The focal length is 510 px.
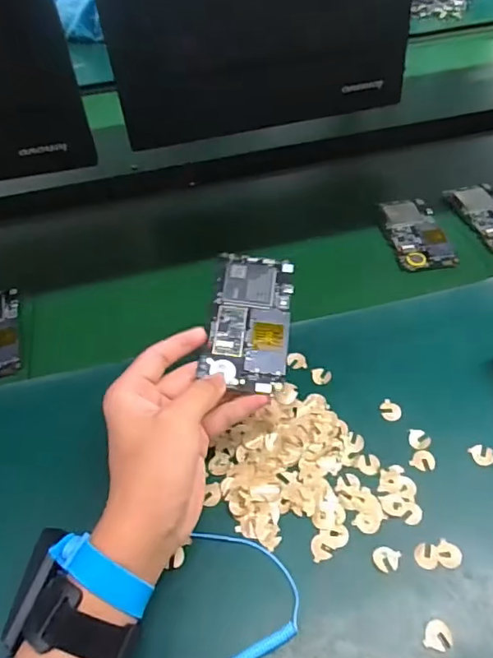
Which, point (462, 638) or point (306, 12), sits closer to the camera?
point (462, 638)

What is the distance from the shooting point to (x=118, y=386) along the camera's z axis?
0.355 m

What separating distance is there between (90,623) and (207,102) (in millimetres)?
604

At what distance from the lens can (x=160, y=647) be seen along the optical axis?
348mm

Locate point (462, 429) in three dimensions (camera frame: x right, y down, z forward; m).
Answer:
(0.184, 0.086, 0.436)

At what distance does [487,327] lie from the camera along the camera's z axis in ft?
1.639

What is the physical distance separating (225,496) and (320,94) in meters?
0.553

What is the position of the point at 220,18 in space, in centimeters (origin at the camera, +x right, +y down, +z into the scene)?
(-3.2, -38.0, 62.4)

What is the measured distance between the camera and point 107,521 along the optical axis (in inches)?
12.35

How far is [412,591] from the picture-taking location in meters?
0.359

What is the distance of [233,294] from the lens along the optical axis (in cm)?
42.4

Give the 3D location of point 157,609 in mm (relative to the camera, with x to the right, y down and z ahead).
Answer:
(-63, 198, 360)

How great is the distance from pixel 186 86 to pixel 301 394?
43.2 cm

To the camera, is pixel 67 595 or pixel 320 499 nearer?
pixel 67 595

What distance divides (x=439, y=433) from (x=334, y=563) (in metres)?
0.143

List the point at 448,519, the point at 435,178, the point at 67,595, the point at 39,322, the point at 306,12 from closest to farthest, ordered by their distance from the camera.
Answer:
1. the point at 67,595
2. the point at 448,519
3. the point at 39,322
4. the point at 306,12
5. the point at 435,178

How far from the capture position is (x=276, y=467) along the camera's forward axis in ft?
1.366

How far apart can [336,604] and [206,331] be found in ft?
0.716

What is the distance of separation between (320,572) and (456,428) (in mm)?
170

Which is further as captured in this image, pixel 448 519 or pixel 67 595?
pixel 448 519

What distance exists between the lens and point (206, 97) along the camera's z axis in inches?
26.33

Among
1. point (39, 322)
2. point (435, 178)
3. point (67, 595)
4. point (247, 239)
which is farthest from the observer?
point (435, 178)

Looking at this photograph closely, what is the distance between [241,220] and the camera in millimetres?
963
